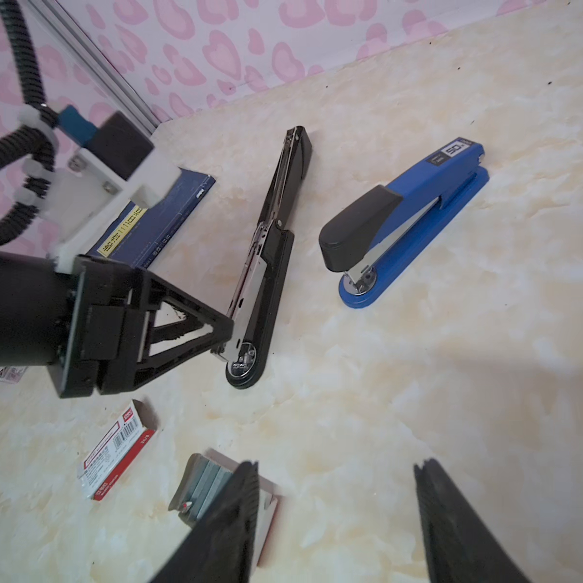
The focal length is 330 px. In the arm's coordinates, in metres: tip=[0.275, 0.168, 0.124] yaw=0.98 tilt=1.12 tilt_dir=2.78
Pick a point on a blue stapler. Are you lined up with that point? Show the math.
Blue stapler: pixel (381, 231)
Where the gripper would land if lowered vertically: (423, 504)
Offset right in the picture ≈ 0.007 m (as if seen from straight overhead; perspective puts the point's pixel left of the landing spot)
Offset up in the picture ≈ 0.151 m
Picture right, in the arm's axes = (cos(yaw), sin(yaw)) = (cos(0.98), sin(0.98)) = (0.557, 0.830)
Picture up, in the arm's axes = (-sin(yaw), cos(yaw)) = (-0.830, 0.557)
Move = offset right × picture right + offset up × picture up = 0.007 × (0.557, 0.830) + 0.151 × (-0.830, 0.557) = (-0.121, 0.090) m
New position = tip + move = (0.275, 0.168) + (-0.121, 0.090) = (0.154, 0.258) m
Distance to move = √((-0.121)² + 0.090²) = 0.151 m
Lined up (within 0.02 m)? 0.151 ≥ 0.02, so no
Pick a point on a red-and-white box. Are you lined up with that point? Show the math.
Red-and-white box: pixel (102, 466)
Where the gripper would land if lowered vertically: (423, 504)
Offset right in the picture ≈ -0.268 m
Offset up in the picture ≈ 0.035 m
Picture right, in the arm's axes = (cos(yaw), sin(yaw)) = (cos(0.98), sin(0.98)) = (0.557, 0.830)
Picture up, in the arm's axes = (-sin(yaw), cos(yaw)) = (-0.830, 0.557)
Move = offset right × picture right + offset up × picture up = -0.268 × (0.557, 0.830) + 0.035 × (-0.830, 0.557) = (-0.178, -0.203) m
New position = tip + move = (0.275, 0.168) + (-0.178, -0.203) = (0.097, -0.035) m
Distance to move = √((-0.178)² + (-0.203)²) = 0.270 m
Lined up (within 0.02 m)? 0.270 ≥ 0.02, so no
